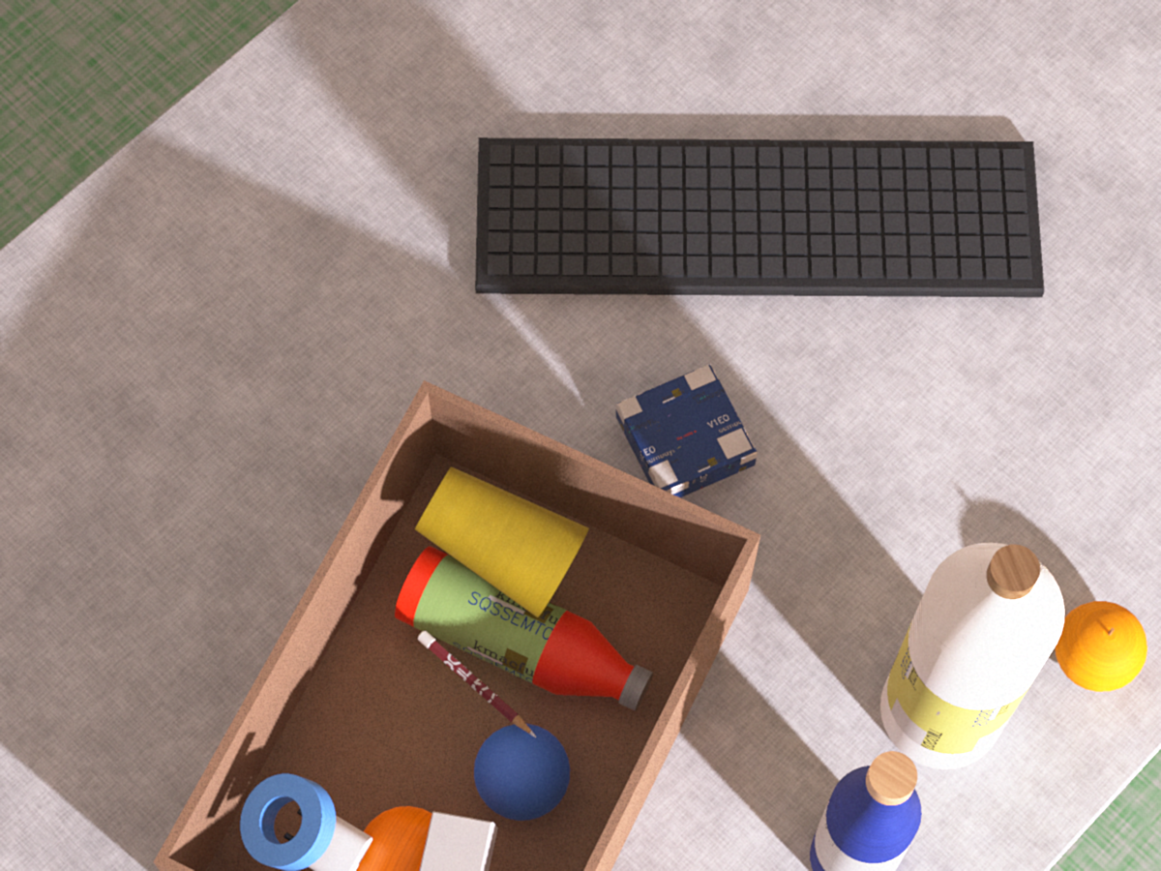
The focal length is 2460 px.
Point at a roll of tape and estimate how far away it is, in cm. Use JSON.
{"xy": [266, 810], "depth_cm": 163.5}
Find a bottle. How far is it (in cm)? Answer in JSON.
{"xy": [869, 818], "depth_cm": 155.6}
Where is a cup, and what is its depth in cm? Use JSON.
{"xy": [502, 537], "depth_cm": 168.1}
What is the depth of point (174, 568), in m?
1.800
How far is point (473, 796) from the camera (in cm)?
173.5
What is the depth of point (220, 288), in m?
1.885
